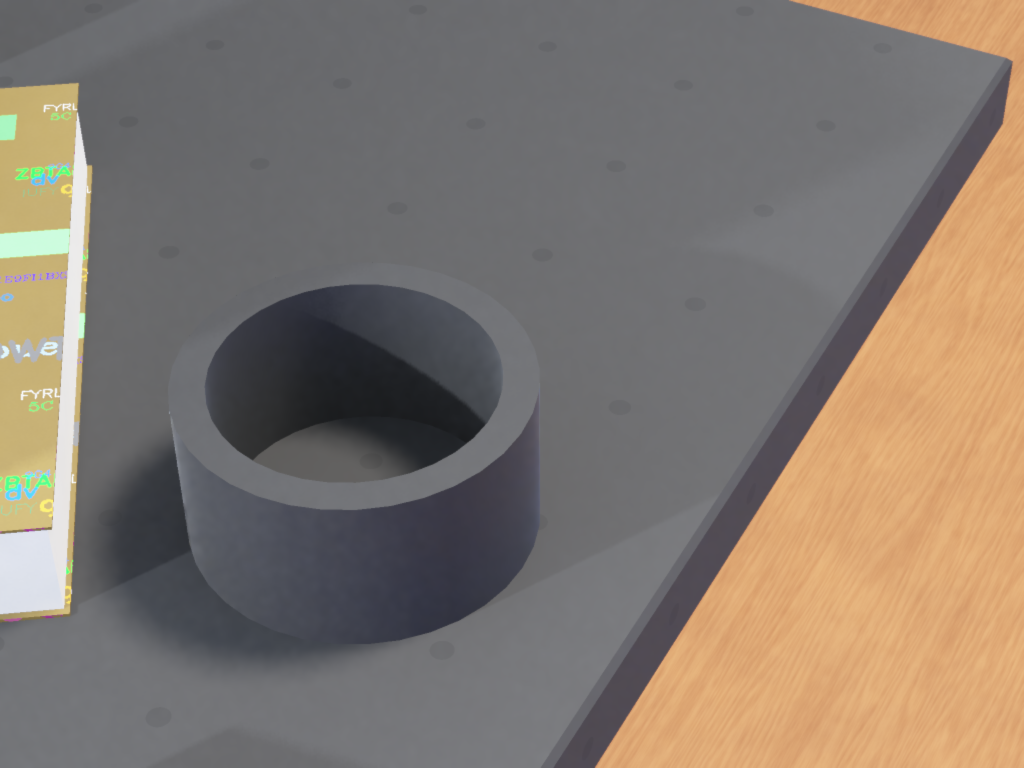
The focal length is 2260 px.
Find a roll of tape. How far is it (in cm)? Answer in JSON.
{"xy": [368, 531], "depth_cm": 54.5}
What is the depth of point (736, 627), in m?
1.60
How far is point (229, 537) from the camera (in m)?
0.56
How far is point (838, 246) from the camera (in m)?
0.69
